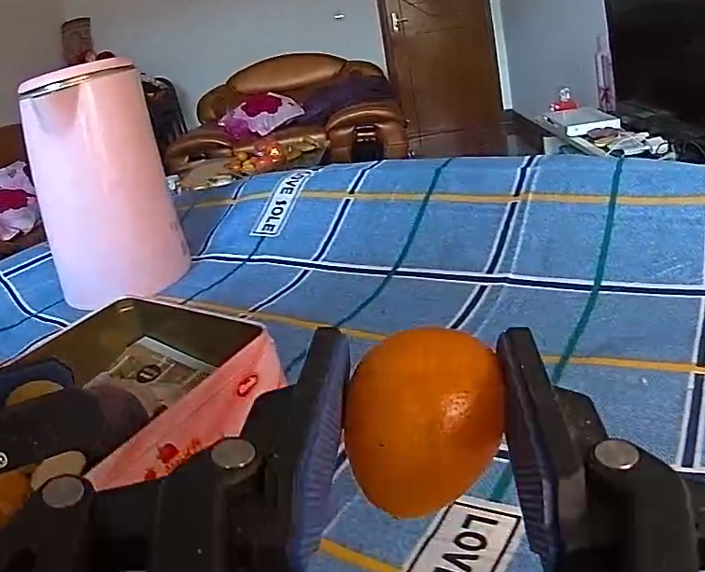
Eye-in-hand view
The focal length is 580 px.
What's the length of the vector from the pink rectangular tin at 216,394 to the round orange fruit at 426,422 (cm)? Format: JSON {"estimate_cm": 19.2}
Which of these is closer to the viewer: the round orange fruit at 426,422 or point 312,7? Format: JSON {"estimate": "round orange fruit at 426,422"}
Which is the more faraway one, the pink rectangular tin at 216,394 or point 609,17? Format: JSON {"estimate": "point 609,17"}
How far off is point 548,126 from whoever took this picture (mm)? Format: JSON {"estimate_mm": 2251}
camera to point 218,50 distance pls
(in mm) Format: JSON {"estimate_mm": 4134}
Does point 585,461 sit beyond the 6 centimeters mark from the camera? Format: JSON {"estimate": true}
